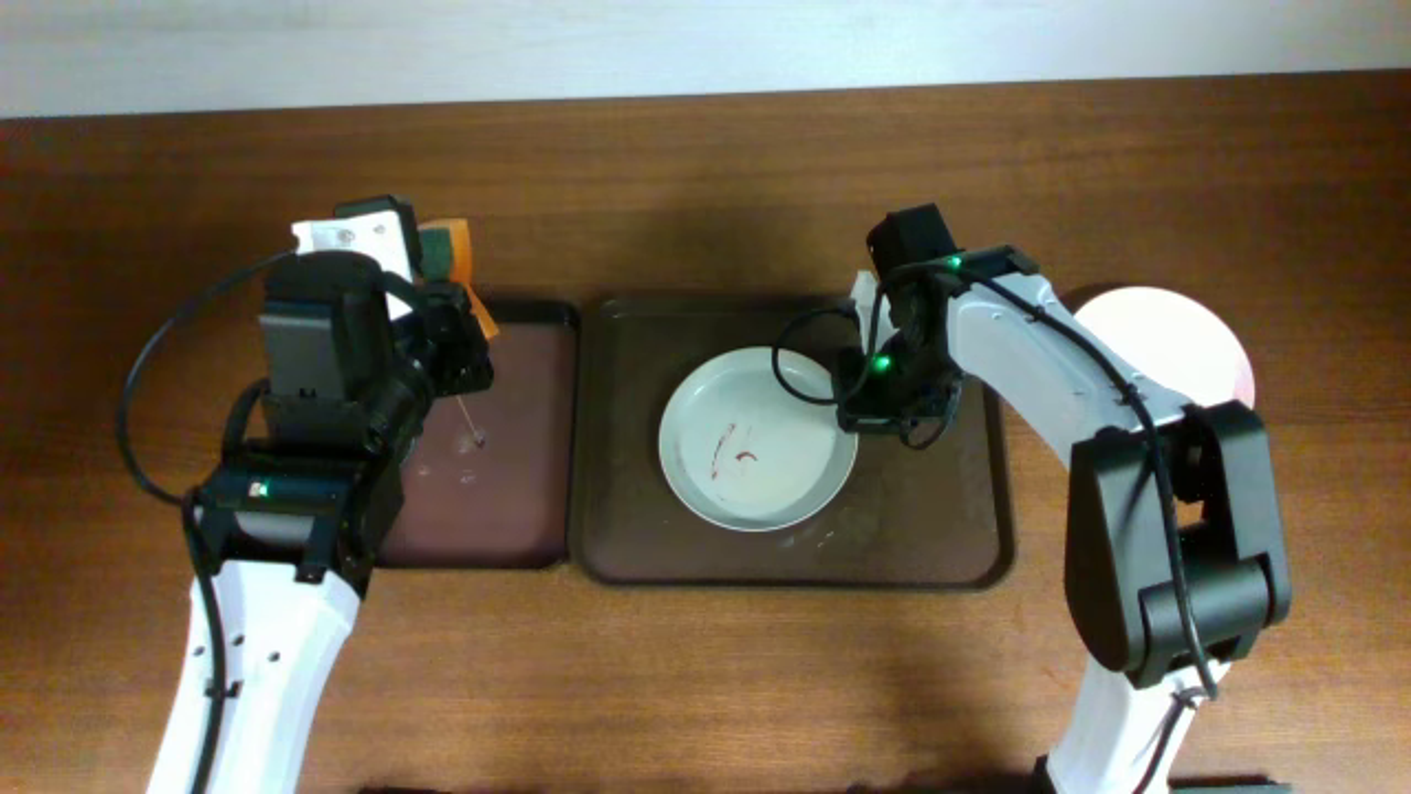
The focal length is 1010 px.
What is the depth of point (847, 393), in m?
0.822
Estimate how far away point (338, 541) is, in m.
0.474
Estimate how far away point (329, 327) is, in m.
0.487
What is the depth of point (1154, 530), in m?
0.490
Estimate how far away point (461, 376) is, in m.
0.643
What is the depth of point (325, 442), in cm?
52.3
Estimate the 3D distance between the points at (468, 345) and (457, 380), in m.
0.028
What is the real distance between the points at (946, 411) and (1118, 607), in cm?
35.9
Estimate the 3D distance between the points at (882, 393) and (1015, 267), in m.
0.182
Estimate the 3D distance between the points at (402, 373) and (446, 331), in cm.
5.1
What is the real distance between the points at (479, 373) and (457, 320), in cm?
3.9
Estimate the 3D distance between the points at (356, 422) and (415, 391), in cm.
7.7
